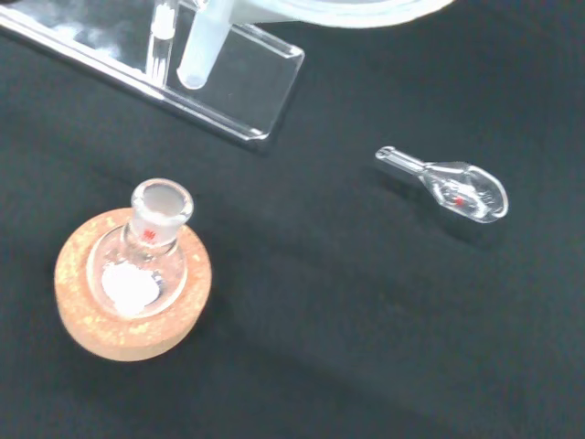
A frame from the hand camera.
Measured from the camera, the farther of the flask at x=146, y=256 and the spot at x=533, y=101 is the spot at x=533, y=101.
Judging by eye, the spot at x=117, y=231 is 11.4 in from the camera.
Measured in 3D, the distance from the spot at x=60, y=190 to the flask at x=146, y=256 is 3.7 in.
The z-distance from the camera to the spot at x=553, y=318 is 16.2 in.
